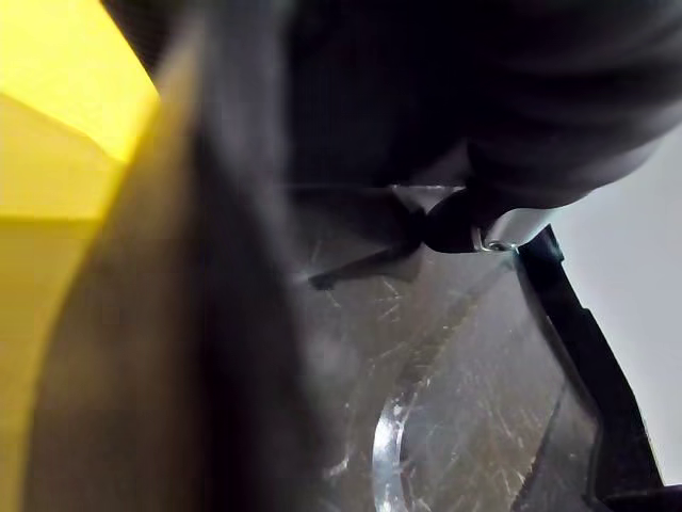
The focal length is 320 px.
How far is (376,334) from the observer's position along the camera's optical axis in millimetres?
92

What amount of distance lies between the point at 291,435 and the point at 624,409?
0.11 m

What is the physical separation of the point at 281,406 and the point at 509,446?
7.3cm

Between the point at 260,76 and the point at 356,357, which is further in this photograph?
the point at 356,357

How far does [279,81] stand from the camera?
64mm

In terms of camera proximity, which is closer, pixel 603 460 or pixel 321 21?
pixel 321 21

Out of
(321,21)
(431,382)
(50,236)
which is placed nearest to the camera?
(321,21)

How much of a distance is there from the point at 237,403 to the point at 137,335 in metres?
0.02

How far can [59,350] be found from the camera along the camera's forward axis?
6.4cm

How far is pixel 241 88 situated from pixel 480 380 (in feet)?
0.35

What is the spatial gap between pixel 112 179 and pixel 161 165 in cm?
2.2

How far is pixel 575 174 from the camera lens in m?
0.06

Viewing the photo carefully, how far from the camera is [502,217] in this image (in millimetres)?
80

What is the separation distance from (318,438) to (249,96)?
0.261ft

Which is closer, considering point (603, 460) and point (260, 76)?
point (260, 76)

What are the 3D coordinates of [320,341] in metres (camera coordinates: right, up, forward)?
(-0.007, -0.019, 0.083)

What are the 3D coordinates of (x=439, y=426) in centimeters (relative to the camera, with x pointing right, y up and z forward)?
(2.6, -4.6, 9.3)

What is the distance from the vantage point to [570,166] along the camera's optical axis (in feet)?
0.19

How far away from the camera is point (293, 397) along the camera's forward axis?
0.240ft

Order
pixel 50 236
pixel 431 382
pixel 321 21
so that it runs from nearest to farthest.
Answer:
pixel 321 21 < pixel 50 236 < pixel 431 382

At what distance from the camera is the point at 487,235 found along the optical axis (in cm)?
8.7

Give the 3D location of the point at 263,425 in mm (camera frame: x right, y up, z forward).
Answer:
(-17, -31, 63)

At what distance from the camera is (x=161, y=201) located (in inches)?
2.74
